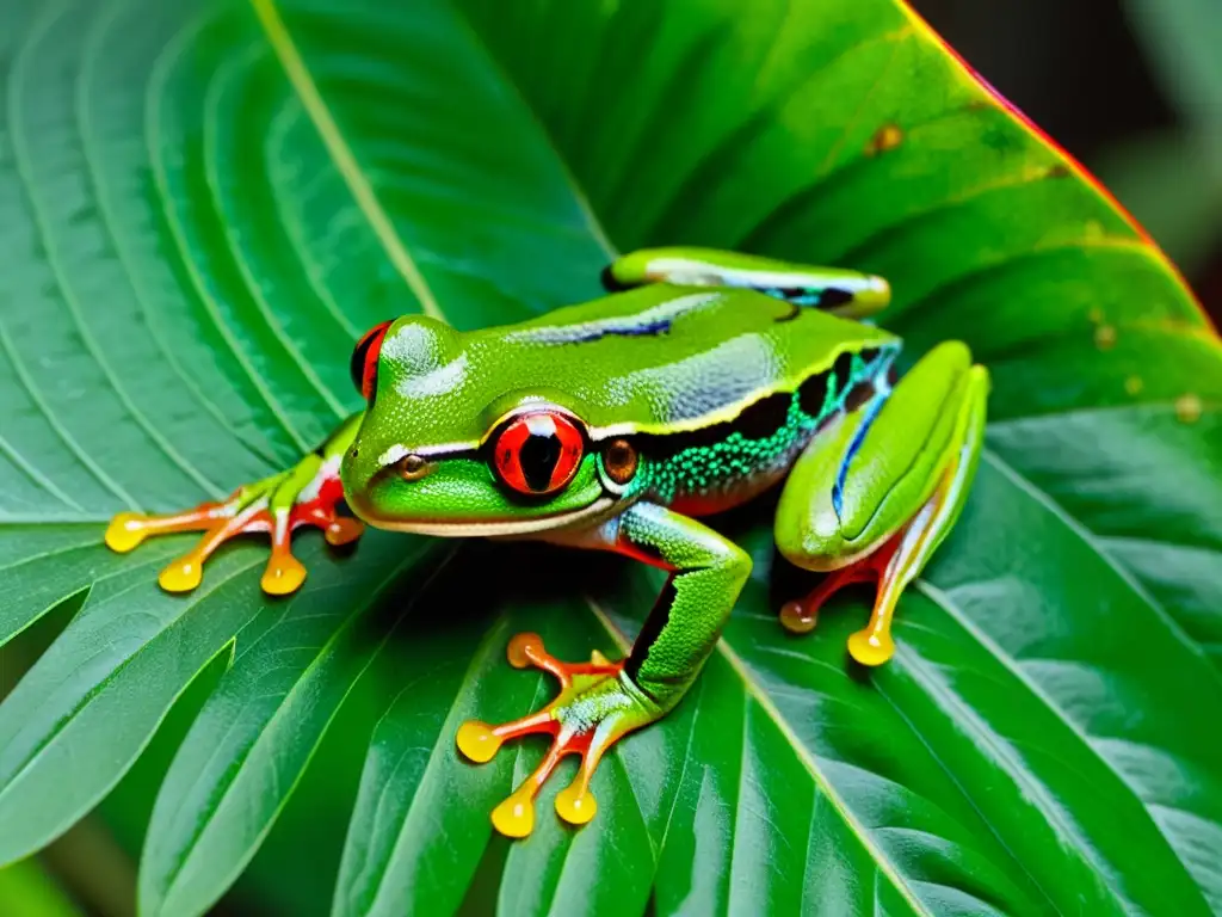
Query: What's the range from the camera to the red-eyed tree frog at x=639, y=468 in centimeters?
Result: 12.3 cm
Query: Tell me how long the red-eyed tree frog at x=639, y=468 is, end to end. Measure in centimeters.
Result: 6.8 cm
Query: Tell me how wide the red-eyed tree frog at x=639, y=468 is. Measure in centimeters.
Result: 4.2 cm
